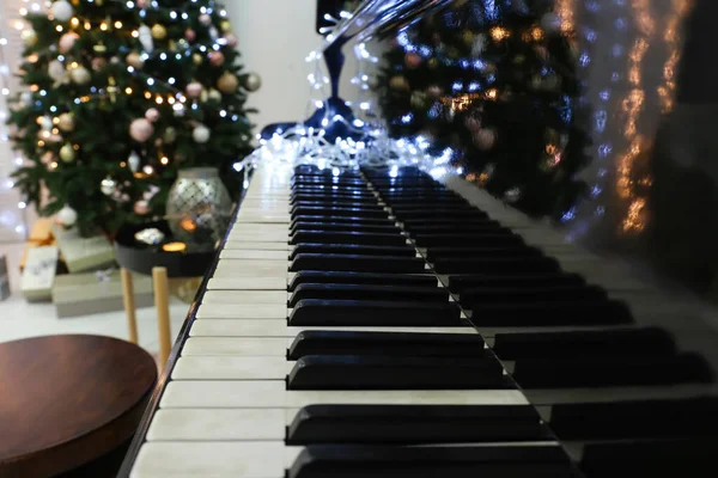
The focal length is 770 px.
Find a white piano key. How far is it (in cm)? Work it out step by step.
Pixel: (314, 398)
Opposite edges: (163, 394), (525, 402)
Size in pixels = sqrt((525 - 163)^2 + (402 - 394)^2) = 362 px
True size: about 14.4 cm
Depth = focal length * true size / size in pixels = 770 * 14.4 / 362 = 30.6 cm
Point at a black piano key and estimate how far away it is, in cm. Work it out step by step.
Pixel: (414, 424)
Opposite edges: (287, 429), (541, 424)
Size in pixels = sqrt((541 - 287)^2 + (429 - 424)^2) = 254 px
True size: about 9.6 cm
Depth = focal length * true size / size in pixels = 770 * 9.6 / 254 = 29.1 cm
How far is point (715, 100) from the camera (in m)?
0.247
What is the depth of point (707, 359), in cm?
24.8
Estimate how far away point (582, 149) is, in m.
0.294
